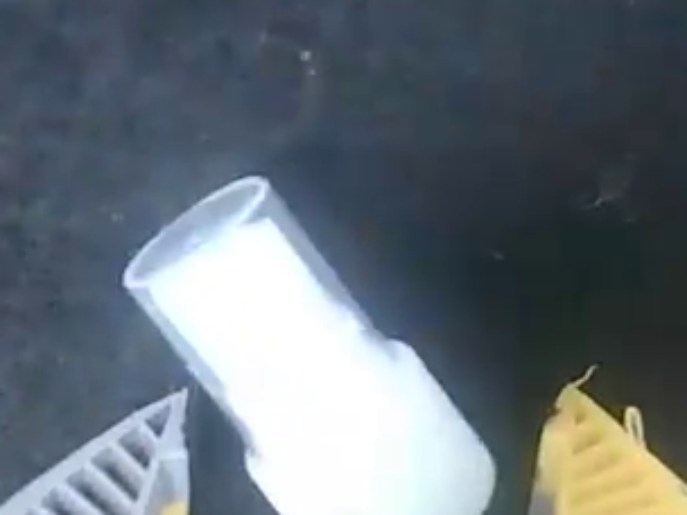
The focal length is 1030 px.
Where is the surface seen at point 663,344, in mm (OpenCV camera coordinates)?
(37, 10, 120)

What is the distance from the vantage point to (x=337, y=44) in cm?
10.5

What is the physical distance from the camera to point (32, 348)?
0.380 ft

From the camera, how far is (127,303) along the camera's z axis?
114 mm

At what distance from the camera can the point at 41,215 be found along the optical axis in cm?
11.0

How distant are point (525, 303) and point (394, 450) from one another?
0.95 inches

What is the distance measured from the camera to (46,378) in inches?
4.62

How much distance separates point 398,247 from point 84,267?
3.5 cm

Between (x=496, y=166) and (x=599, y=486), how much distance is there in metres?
0.036

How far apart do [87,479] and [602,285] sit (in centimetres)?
6.0

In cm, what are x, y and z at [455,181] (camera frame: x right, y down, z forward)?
(1.2, -0.8, 11.1)

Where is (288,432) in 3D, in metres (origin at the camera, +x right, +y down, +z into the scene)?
(-0.006, 0.018, 0.105)

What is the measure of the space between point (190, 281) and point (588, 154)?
45mm

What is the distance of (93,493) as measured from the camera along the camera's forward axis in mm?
106

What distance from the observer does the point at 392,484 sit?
106 mm

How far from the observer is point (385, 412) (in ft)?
0.346

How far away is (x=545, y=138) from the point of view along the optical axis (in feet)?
0.362
